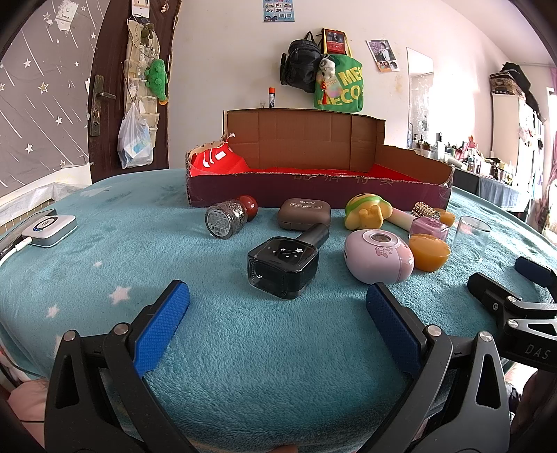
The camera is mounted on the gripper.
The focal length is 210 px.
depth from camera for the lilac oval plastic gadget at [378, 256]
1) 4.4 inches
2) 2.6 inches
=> 1
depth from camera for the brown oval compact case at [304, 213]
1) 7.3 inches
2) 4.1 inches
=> 1
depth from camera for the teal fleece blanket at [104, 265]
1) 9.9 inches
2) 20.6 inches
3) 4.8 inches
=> 3
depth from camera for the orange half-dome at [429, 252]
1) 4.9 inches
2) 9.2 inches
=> 1
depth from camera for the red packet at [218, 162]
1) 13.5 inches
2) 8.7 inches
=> 1
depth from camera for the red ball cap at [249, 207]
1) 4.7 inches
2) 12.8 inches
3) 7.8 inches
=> 3
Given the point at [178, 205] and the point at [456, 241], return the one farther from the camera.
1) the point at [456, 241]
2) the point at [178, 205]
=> 2
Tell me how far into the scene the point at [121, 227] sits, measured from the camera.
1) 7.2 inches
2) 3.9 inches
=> 1
